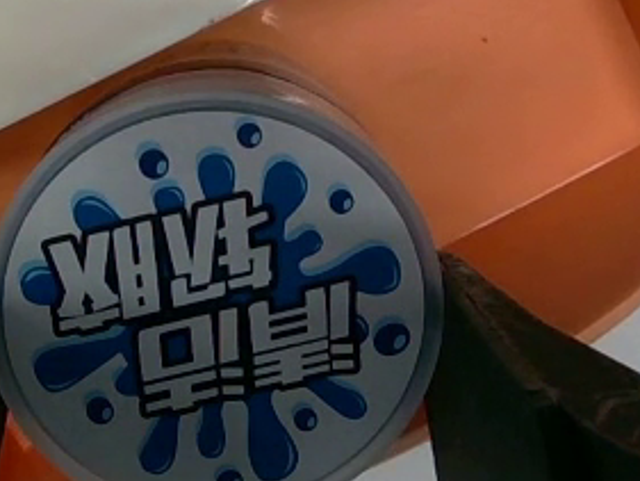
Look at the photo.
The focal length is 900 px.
Where along the depth axis is the spot at (411,169), counting from the camera? Answer in cm.
Answer: approximately 21.6 centimetres
What distance is the spot at (363,194) from the camera at? Answer in cm.
Answer: approximately 11.7 centimetres
What's the depth of the spot at (121,418) in this frame? Answer in cm.
Answer: approximately 12.1 centimetres
Let me check the distance from the spot at (417,62) to the spot at (363,194). Answer in cm.
Answer: approximately 9.9 centimetres
So which is further, the spot at (586,274) or the spot at (417,62)?
Answer: the spot at (417,62)
What's the camera's distance to the spot at (586,304)? Answer in cm.
Answer: approximately 16.9 centimetres
